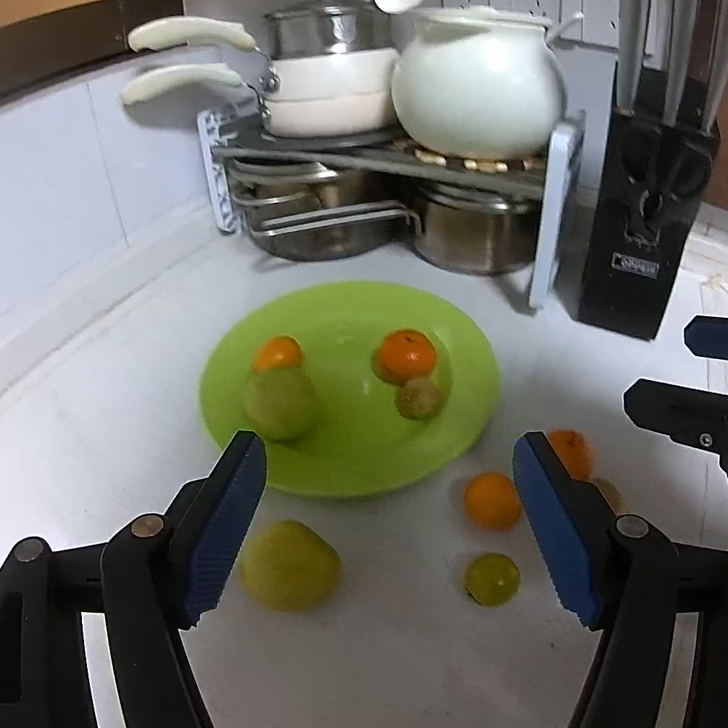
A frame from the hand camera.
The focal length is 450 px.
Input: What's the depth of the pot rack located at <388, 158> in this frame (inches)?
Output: 15.1in
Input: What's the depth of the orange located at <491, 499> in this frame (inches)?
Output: 9.1in
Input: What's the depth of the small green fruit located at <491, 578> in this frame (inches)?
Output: 7.7in
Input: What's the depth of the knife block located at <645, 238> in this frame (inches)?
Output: 12.9in
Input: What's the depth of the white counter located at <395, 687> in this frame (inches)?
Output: 6.6in
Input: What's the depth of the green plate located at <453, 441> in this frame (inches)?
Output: 10.8in
